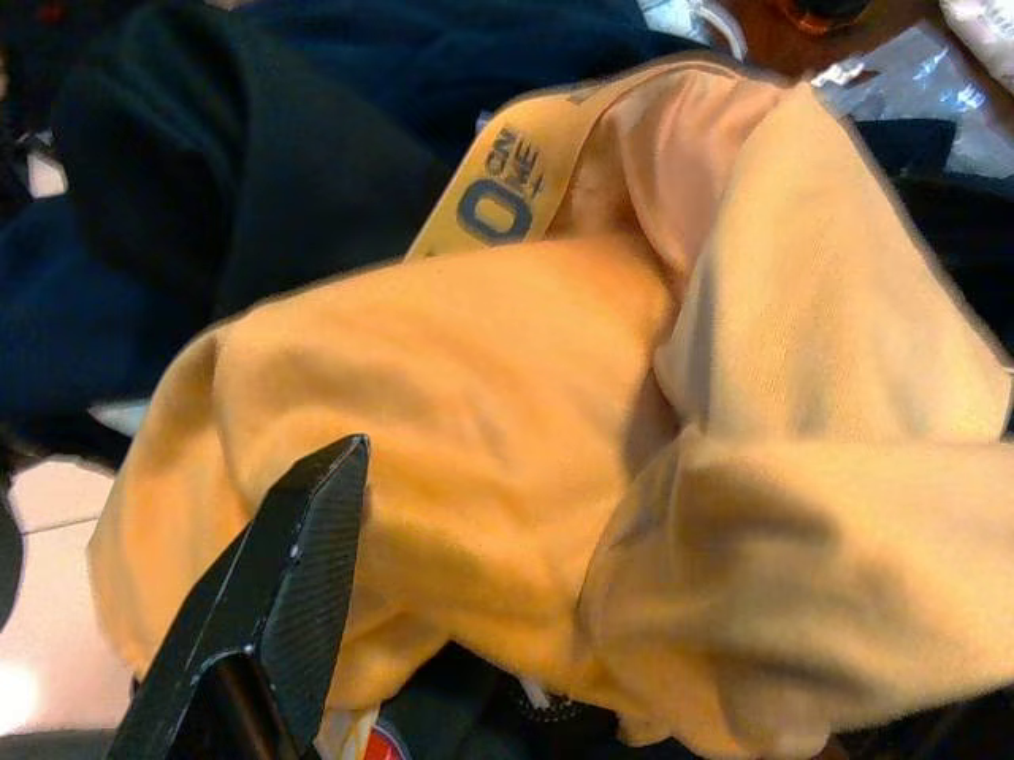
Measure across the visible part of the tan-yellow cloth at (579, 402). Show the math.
Physical size ≈ 12.3 cm
Endpoints: (543, 681), (619, 97)
Size in the image = √((619 − 543)² + (681 − 97)²) = 589 px
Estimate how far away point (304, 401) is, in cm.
11.8
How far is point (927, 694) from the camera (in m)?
0.063
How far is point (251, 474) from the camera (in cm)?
11.8
